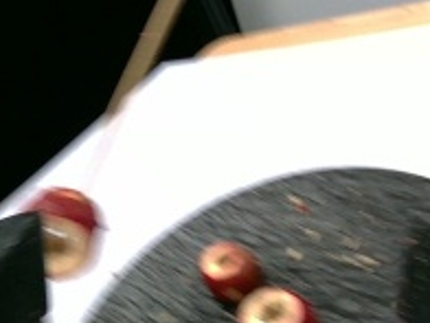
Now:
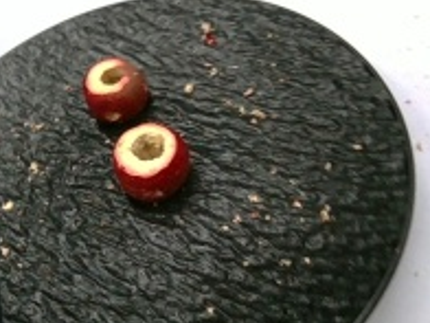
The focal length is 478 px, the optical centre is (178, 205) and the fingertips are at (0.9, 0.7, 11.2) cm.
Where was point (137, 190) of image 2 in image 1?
out of view
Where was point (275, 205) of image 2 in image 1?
out of view
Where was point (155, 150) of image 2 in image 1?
[280, 314]
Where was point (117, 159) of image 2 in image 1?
out of view
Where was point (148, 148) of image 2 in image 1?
[272, 313]
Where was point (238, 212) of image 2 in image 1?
out of view
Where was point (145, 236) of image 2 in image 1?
out of view
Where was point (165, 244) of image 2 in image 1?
out of view
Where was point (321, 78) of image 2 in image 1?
[419, 215]
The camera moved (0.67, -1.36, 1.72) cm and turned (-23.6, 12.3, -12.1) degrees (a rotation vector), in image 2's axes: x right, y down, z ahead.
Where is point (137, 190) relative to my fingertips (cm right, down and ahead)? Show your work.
Match in image 1: out of view, so can't triangulate
Estimated depth ≈ 18.4 cm
Right of the camera = (x - centre x) · depth / focal length = (137 - 178) · 18.4 / 478 = -1.6 cm
Down from the camera = (y - centre y) · depth / focal length = (190 - 205) · 18.4 / 478 = -0.6 cm
From the fingertips = (right, down, depth) - fingertips = (-1.6, -0.6, 18.4) - (0.9, 0.7, 11.2) = (-2.5, -1.3, 7.2) cm
Between the fingers? no
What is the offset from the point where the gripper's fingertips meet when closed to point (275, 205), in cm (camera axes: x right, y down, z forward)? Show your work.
Match in image 1: out of view, so can't triangulate
Estimated depth ≈ 18.0 cm
Right of the camera = (x - centre x) · depth / focal length = (275 - 178) · 18.0 / 478 = 3.7 cm
Down from the camera = (y - centre y) · depth / focal length = (205 - 205) · 18.0 / 478 = 0.0 cm
From the fingertips = (right, down, depth) - fingertips = (3.7, 0.0, 18.0) - (0.9, 0.7, 11.2) = (2.8, -0.7, 6.8) cm
Between the fingers? no
